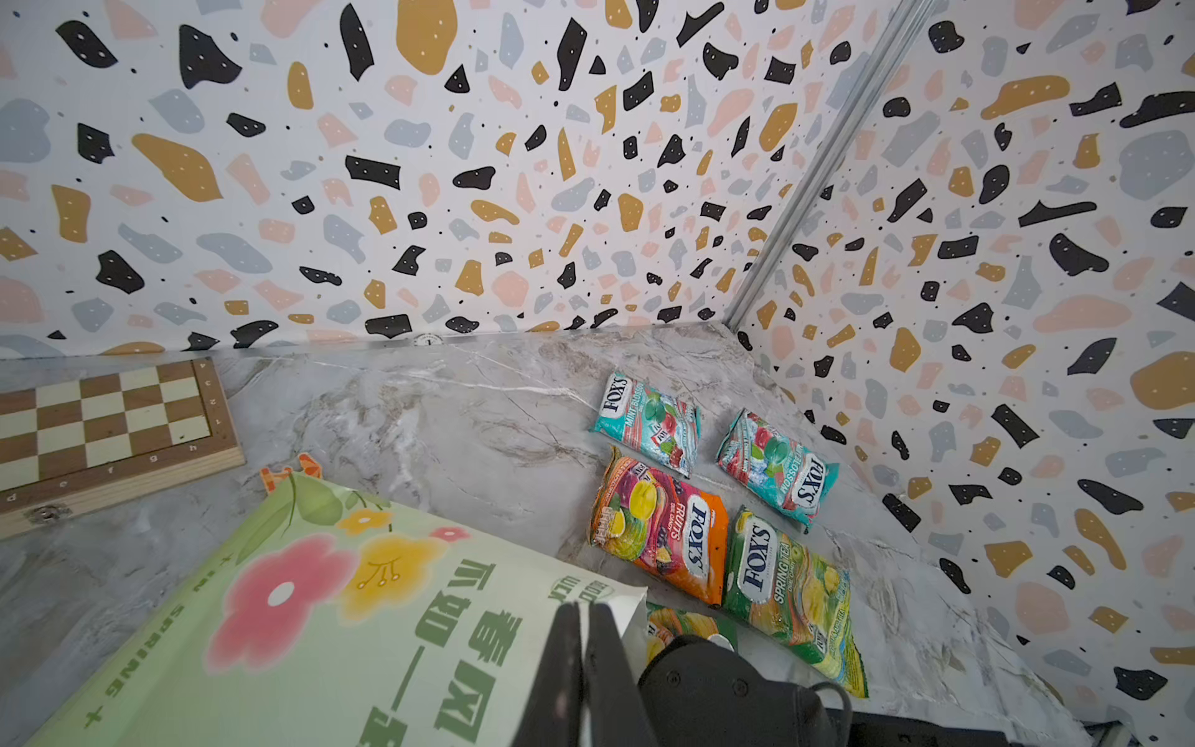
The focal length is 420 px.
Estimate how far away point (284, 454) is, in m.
0.423
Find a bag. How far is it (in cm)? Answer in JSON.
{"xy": [765, 460], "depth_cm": 57.0}
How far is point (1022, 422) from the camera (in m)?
0.549
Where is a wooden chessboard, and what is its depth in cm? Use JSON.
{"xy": [106, 439], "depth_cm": 35.6}
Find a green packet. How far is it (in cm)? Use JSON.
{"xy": [786, 589], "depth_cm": 44.9}
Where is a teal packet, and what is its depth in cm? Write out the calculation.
Position in the image: (645, 418)
Edge pixels: (601, 401), (696, 444)
Span in the image = √((696 − 601)² + (444 − 401)²) = 104 px
Physical span ≈ 14.1 cm
Depth = focal length × physical span ÷ span in the image = 420 × 14.1 ÷ 104 = 56.9 cm
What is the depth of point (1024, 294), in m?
0.536
